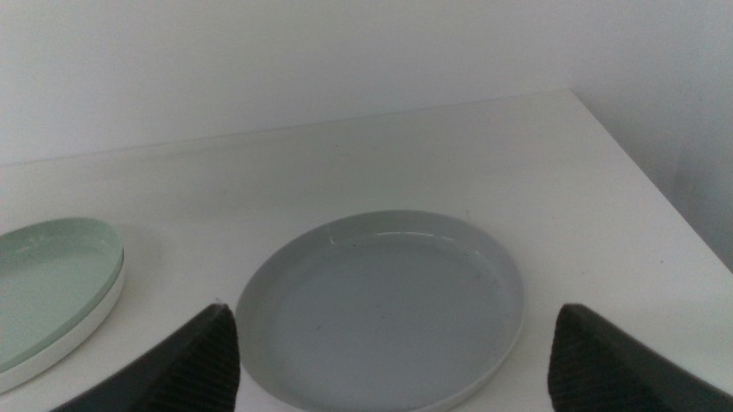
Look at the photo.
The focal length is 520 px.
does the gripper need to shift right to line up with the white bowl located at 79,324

no

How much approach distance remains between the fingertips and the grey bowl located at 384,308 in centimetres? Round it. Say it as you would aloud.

twenty centimetres

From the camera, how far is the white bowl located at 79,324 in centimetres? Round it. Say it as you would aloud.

thirty-five centimetres

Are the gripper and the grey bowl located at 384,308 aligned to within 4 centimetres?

no

